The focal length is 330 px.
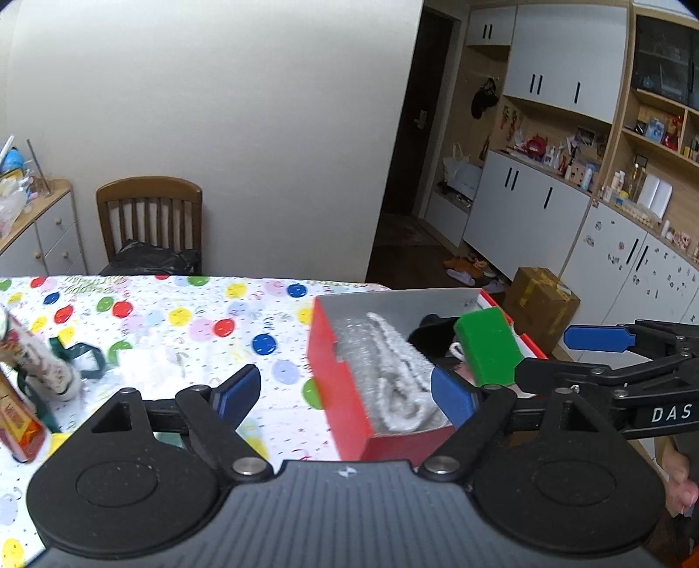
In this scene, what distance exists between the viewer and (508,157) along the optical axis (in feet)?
6.301

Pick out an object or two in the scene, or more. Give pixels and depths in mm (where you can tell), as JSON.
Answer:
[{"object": "bottle", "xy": [26, 363]}, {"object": "white fluffy cloth", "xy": [402, 385], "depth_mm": 310}, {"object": "polka-dot cloth", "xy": [175, 319], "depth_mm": 455}, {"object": "green sponge", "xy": [489, 350], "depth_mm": 367}, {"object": "cardboard box", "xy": [542, 302], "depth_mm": 1477}, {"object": "wooden chair", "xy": [151, 219], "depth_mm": 1020}]

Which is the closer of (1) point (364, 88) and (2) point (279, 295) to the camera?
(2) point (279, 295)

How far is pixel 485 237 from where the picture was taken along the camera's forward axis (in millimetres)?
2226

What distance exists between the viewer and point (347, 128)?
1.080 m

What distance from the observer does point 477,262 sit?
235.0cm

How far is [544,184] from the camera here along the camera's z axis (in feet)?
5.459

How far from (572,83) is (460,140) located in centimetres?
136.2

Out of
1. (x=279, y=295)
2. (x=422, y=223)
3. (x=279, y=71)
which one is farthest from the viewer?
(x=422, y=223)

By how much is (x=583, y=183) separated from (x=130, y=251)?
2220mm

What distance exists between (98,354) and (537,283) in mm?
1781

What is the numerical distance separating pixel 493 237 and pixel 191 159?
196.4 centimetres

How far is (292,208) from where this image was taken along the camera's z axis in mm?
1195

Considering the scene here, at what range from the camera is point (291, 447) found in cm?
32.7

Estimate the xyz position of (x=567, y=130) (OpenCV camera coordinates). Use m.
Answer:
(1.540, -1.124, 1.699)

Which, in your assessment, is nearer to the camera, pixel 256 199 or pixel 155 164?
pixel 155 164

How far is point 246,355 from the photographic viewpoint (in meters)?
0.428

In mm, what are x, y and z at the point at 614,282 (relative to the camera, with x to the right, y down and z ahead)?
(1375, -42, 1267)
